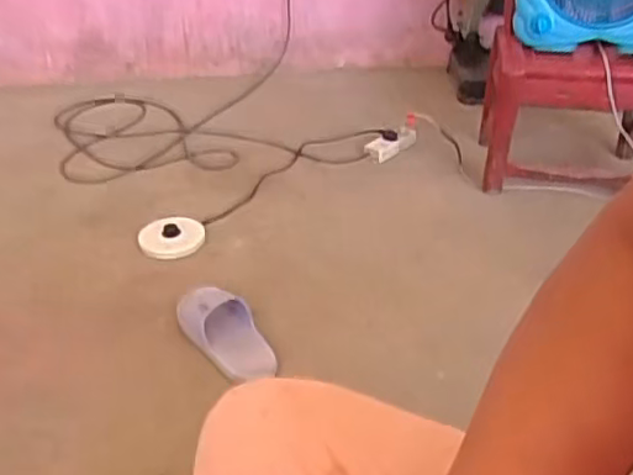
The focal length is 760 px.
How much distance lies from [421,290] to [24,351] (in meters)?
0.664

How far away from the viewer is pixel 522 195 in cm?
164.3

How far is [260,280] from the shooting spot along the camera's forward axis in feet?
4.526

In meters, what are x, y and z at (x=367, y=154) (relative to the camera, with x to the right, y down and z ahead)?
(0.123, -0.195, 1.794)

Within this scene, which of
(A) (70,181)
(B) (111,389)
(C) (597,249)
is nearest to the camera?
(C) (597,249)

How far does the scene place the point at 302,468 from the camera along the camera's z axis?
0.466 metres

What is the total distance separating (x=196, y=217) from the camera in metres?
1.570

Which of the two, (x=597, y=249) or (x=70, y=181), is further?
(x=70, y=181)

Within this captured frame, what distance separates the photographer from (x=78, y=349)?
1.273 metres

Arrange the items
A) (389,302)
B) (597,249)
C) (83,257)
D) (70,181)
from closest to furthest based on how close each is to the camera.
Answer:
1. (597,249)
2. (389,302)
3. (83,257)
4. (70,181)

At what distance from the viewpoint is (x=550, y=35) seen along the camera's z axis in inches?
63.41

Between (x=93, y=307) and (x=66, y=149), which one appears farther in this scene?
(x=66, y=149)

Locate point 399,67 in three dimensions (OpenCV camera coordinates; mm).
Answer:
(252, -509, 2263)

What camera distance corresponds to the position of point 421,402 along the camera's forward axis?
117.0cm

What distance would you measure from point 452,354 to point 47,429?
61.6 centimetres

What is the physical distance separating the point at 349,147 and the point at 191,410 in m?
0.880

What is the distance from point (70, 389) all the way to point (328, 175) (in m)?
0.772

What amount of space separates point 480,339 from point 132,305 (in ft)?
2.008

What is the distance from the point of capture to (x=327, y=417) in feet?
1.555

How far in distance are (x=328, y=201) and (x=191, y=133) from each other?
0.387 meters

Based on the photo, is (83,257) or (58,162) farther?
(58,162)

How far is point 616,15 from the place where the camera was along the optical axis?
1591 millimetres

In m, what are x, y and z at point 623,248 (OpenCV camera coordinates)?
(0.139, 0.005, 0.330)
